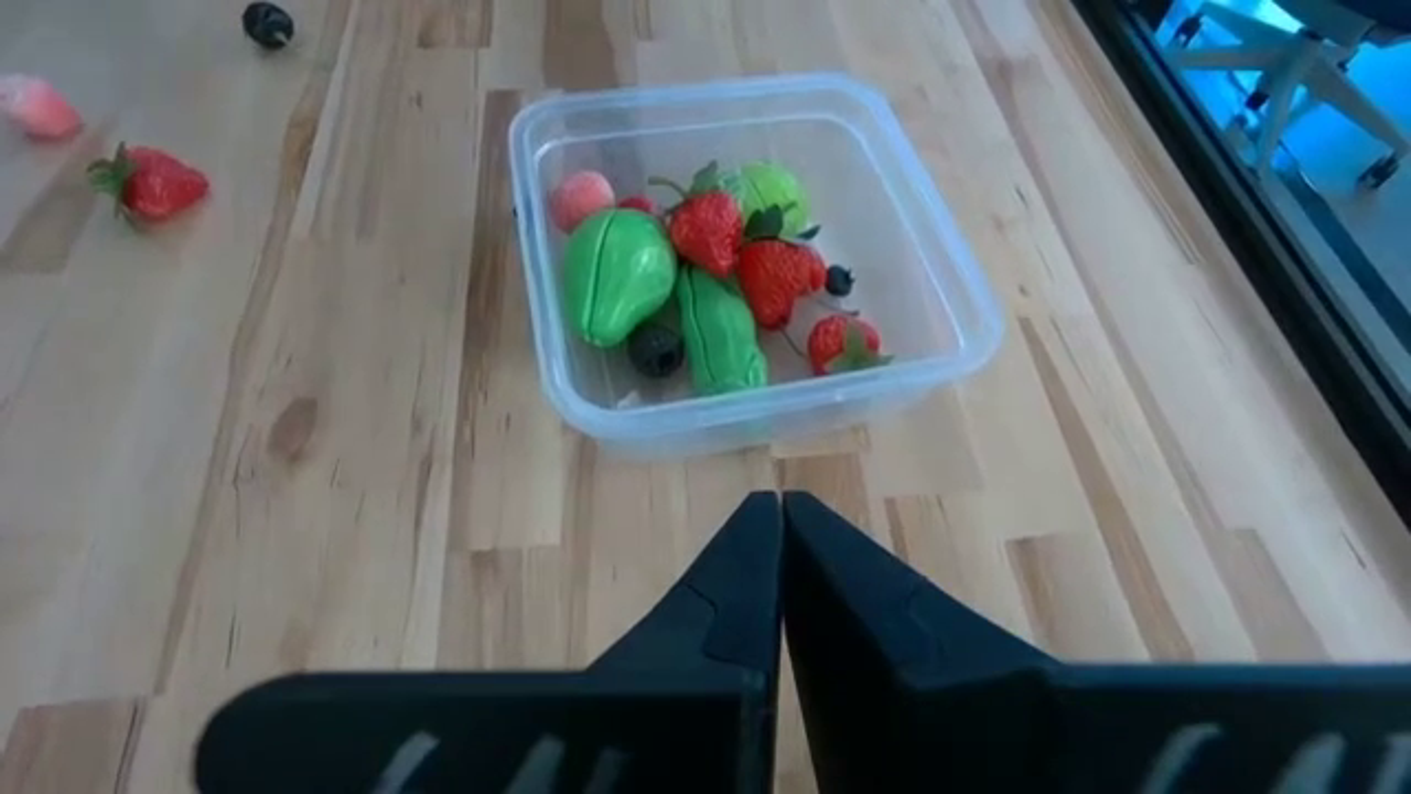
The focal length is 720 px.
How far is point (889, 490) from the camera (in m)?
0.306
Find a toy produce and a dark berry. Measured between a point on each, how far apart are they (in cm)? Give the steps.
Toy produce: pixel (620, 256), depth ≈ 30.2 cm
Dark berry: pixel (653, 342), depth ≈ 31.5 cm
Gap in the image plane ≈ 3.7 cm
Depth gap = 31.5 − 30.2 = 1.3 cm
Distance = √(gap in the image plane² + depth gap²) = √(3.7² + 1.3²) = 3.9 cm
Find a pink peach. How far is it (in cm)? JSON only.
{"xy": [580, 197], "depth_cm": 32.1}
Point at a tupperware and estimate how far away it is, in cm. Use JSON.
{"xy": [810, 122], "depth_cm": 34.8}
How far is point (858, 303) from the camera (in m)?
0.351
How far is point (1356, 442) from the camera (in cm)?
33.9
